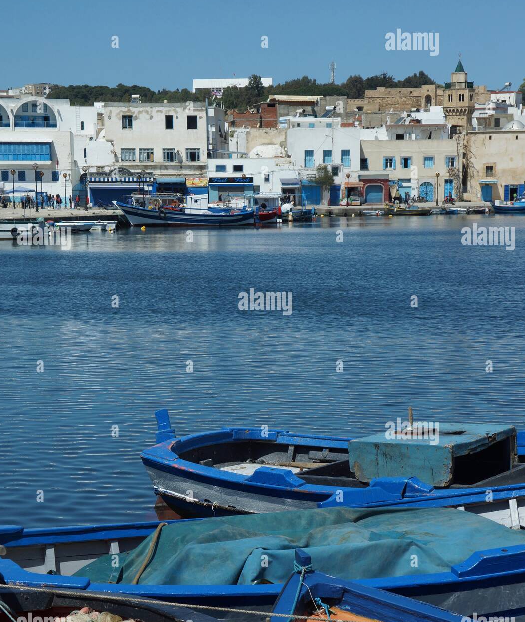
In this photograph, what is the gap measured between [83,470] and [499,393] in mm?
7272

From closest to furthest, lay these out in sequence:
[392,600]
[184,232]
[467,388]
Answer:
1. [392,600]
2. [467,388]
3. [184,232]

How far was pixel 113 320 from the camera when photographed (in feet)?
80.9

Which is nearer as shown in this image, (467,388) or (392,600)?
(392,600)

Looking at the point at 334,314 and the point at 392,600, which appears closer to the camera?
the point at 392,600

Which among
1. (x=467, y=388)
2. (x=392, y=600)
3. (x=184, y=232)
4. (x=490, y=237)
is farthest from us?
(x=184, y=232)

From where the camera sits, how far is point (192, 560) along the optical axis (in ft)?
21.4

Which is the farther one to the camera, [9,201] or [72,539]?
[9,201]

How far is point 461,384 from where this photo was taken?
52.7 feet

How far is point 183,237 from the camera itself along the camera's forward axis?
6523cm

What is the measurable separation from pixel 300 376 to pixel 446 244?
38.2 m

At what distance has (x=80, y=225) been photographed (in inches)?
2562

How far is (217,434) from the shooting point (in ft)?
34.9

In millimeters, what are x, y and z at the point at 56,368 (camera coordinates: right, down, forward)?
(-4020, 1127, 17934)

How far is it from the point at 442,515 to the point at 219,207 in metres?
68.5

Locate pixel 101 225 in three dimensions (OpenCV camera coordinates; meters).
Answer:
(-11.72, -6.20, 67.14)

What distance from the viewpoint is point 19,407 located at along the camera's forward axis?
14.8m

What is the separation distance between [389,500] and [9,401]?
872cm

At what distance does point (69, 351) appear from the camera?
1997 cm

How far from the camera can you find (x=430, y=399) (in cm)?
1494

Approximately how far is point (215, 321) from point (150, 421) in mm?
10828

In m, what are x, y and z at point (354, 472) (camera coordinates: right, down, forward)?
(0.97, 1.70, 9.68)

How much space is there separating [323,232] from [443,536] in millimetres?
60399
